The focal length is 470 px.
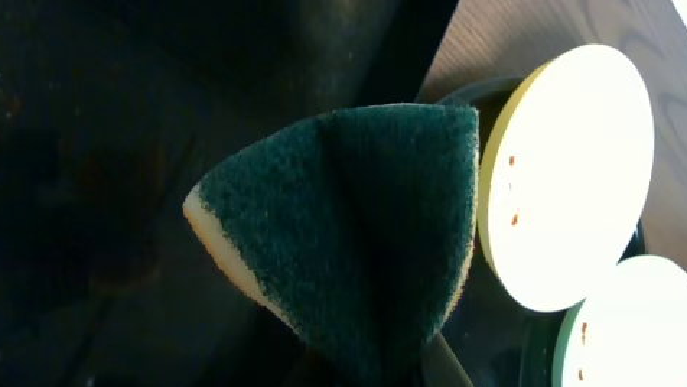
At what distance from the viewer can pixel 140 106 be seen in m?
0.188

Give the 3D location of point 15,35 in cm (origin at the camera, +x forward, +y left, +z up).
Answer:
(16.4, 11.2, 5.4)

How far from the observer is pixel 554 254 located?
34.4 cm

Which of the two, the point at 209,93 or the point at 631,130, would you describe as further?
the point at 631,130

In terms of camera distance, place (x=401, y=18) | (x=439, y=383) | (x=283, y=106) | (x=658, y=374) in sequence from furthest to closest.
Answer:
(x=658, y=374) > (x=401, y=18) > (x=283, y=106) > (x=439, y=383)

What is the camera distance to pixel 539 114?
0.297 metres

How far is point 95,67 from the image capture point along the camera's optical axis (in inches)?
7.01

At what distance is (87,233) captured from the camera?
0.595 feet

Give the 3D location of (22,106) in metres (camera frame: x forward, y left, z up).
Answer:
(0.167, 0.110, 0.030)

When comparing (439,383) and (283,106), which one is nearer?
(439,383)

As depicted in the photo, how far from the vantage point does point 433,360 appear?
0.252 ft

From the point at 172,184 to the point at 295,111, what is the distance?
65 mm

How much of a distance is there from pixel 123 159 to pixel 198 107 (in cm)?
3.6

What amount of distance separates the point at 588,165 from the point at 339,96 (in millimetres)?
220

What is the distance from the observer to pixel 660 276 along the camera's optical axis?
1.336 feet

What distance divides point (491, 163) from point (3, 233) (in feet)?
0.755

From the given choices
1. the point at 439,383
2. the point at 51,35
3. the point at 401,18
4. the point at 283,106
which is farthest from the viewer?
the point at 401,18

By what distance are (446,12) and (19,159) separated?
19.2 cm

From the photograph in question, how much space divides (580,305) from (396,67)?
254mm

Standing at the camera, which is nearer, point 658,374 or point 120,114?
point 120,114

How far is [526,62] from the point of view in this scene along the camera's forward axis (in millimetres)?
330

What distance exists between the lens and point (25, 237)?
171 mm

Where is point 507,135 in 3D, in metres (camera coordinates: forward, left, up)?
(0.273, -0.098, 0.035)
